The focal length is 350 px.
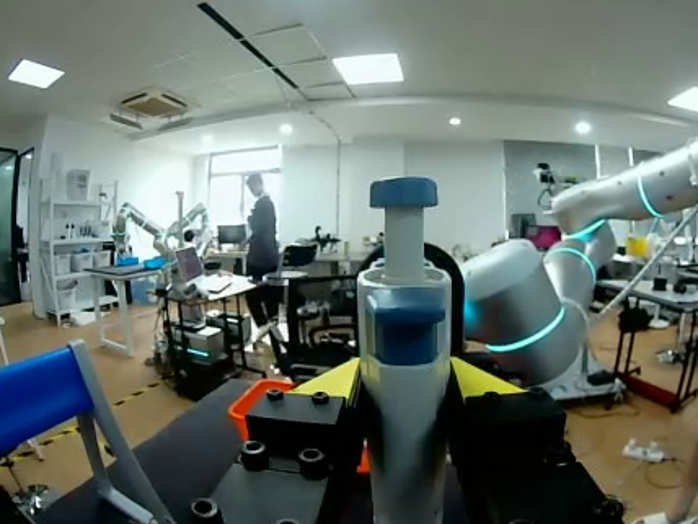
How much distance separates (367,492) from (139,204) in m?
5.620

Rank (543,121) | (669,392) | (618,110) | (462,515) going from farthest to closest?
(543,121) → (618,110) → (669,392) → (462,515)

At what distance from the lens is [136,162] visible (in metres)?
4.601

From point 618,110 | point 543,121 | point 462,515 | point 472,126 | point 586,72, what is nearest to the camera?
point 462,515

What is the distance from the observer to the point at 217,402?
713 millimetres

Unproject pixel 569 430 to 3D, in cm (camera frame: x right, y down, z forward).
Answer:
(119.7, 100.0, 150.5)

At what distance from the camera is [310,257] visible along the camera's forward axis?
257.3 cm

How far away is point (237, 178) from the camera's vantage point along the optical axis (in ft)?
18.839

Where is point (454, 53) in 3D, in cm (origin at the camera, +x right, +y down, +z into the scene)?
(84.9, -178.0, 246.2)

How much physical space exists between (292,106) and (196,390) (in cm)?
319.4

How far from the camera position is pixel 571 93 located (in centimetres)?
289.7

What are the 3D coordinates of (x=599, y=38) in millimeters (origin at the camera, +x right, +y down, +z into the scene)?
(1877, -1722, 1723)

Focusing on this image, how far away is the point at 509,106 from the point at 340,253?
9.121ft

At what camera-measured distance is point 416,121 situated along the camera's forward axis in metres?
4.216

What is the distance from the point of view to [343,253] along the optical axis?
4.392 m

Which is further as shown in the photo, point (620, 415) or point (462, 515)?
point (620, 415)

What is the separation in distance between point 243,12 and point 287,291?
193.8cm

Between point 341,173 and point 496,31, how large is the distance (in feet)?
11.376

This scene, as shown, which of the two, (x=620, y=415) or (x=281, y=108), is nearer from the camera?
(x=620, y=415)

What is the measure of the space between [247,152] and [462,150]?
3660 mm

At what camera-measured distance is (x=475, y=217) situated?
4.929m

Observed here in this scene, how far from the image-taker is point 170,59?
2.398 m

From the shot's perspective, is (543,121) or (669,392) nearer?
(669,392)
